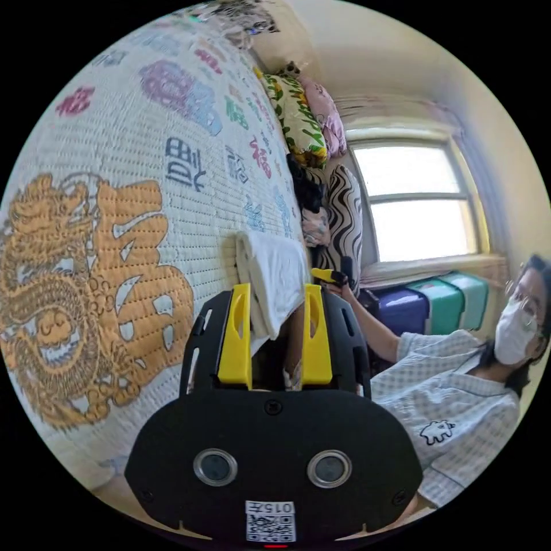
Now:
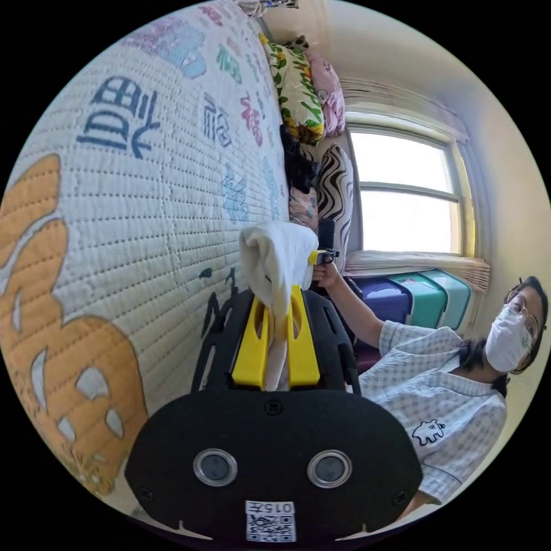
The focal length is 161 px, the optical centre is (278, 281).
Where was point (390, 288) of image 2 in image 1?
[408, 296]
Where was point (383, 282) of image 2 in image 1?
[401, 290]
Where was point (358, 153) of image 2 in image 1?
[363, 169]
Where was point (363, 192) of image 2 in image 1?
[373, 206]
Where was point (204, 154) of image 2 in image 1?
[232, 189]
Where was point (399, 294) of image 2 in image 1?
[417, 299]
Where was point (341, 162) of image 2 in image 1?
[346, 180]
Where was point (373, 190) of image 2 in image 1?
[383, 202]
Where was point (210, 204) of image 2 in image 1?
[238, 221]
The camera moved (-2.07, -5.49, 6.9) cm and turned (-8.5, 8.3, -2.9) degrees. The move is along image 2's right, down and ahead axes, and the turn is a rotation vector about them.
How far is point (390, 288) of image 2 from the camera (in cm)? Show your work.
Same point in image 1: (408, 296)
Lens distortion: too large to triangulate
Depth ≈ 95.0 cm
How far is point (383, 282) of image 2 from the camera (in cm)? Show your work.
Same point in image 1: (401, 290)
Lens distortion: too large to triangulate
Depth ≈ 108.7 cm
